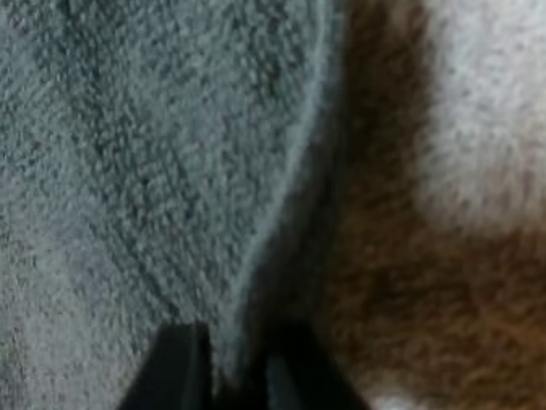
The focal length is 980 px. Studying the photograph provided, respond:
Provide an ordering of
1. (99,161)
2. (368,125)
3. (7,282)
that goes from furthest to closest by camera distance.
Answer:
1. (7,282)
2. (99,161)
3. (368,125)

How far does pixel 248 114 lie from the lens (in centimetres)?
12.1

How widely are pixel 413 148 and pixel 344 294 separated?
0.063 ft

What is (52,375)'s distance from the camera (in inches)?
6.67

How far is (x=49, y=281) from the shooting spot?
16.1cm

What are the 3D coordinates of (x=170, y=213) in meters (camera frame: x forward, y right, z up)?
(0.135, -0.014, -0.001)

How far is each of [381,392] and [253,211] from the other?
0.027 metres

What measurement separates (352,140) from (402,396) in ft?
0.102

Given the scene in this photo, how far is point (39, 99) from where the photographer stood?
148mm

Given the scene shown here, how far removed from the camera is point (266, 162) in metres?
0.121

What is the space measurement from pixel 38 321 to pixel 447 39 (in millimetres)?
90

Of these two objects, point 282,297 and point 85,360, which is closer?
point 282,297

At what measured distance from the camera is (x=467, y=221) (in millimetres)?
119

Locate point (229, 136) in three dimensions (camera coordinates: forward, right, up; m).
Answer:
(0.124, -0.005, 0.009)

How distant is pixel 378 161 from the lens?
0.111m

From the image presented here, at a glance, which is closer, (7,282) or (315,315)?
(315,315)

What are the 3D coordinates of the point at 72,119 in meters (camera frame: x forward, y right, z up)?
(0.143, -0.030, 0.013)

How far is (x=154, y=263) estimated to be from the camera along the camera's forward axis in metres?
0.140

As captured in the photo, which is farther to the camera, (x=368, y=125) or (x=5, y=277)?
(x=5, y=277)

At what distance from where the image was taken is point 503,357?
0.121 metres

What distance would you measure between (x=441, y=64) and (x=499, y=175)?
0.014m

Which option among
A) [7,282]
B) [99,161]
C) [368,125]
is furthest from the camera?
[7,282]

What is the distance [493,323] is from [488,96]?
1.08 inches
